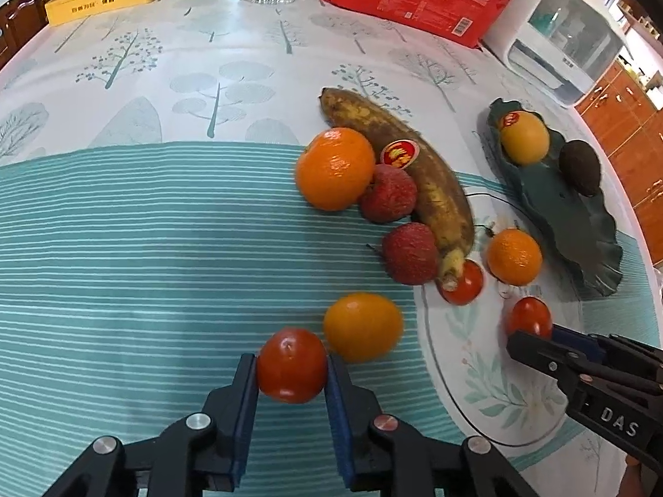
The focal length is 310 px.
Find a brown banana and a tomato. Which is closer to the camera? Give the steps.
Brown banana: pixel (444, 208), depth ≈ 15.0 cm
Tomato: pixel (292, 363), depth ≈ 10.7 cm
Depths: 10.7 < 15.0
Answer: tomato
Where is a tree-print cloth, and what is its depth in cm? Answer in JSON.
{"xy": [112, 231], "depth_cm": 15.3}
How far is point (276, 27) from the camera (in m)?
0.256
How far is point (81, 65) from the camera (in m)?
0.203
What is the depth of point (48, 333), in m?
0.129
